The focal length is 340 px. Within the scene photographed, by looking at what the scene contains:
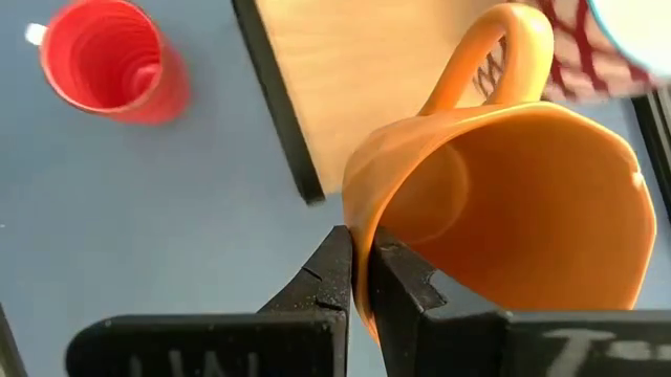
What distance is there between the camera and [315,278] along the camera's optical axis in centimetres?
7.1

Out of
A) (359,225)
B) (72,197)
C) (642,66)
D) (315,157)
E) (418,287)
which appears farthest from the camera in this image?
(72,197)

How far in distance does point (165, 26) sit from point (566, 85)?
36.4 cm

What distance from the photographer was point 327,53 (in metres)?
0.220

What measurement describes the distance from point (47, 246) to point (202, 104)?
0.700 feet

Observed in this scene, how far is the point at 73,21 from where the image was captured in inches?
9.89

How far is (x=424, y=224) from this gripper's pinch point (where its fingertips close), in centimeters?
5.5

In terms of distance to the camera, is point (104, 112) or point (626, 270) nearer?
point (626, 270)

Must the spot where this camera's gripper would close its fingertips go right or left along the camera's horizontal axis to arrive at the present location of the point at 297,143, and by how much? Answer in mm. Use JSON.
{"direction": "left", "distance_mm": 31}

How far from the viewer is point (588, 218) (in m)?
0.114

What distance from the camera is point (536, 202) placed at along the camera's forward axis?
0.423 ft

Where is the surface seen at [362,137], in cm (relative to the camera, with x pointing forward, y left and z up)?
(22.3, -1.7, 3.4)

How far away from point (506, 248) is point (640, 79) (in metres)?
0.089

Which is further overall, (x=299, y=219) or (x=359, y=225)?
(x=299, y=219)

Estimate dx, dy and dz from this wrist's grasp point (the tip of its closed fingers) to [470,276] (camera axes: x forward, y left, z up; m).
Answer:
(0.031, -0.045, -0.018)

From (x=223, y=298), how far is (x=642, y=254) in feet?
1.138

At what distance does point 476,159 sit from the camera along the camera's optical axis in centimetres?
14.3

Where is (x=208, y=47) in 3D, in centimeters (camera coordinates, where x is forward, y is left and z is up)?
(35.5, 13.3, 14.9)

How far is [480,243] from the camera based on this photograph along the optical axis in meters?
0.145

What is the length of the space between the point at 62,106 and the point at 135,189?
11.0 cm

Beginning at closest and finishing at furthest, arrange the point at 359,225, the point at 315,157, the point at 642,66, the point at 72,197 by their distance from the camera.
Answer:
the point at 359,225
the point at 642,66
the point at 315,157
the point at 72,197

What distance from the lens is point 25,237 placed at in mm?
340

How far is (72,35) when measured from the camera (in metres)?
0.258

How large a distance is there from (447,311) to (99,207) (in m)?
0.389

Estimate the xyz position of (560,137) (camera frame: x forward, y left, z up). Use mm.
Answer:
(105, -70, 16)

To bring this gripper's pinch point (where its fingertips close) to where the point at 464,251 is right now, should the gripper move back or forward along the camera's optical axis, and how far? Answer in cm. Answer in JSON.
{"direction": "forward", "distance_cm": 3.8}
